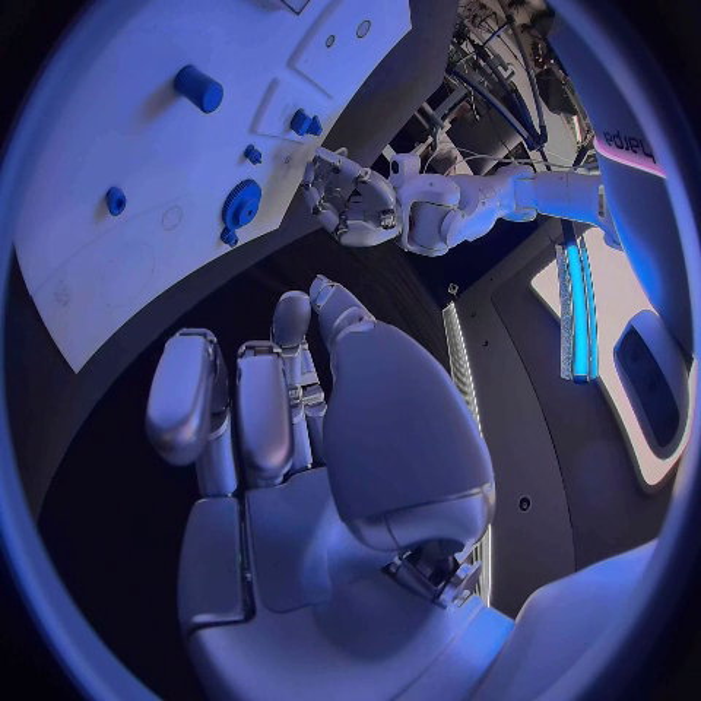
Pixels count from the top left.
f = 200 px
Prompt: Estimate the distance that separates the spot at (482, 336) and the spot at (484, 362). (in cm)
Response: 30.3 cm.

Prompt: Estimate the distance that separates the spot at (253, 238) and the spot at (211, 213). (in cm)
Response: 14.1 cm.

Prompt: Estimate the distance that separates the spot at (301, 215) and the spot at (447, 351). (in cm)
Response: 225.5 cm.

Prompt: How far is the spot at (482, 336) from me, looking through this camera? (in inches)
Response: 74.5 in.

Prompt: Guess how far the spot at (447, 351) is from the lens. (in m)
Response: 2.221 m.

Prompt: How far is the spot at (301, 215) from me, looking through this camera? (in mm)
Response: 456 mm.

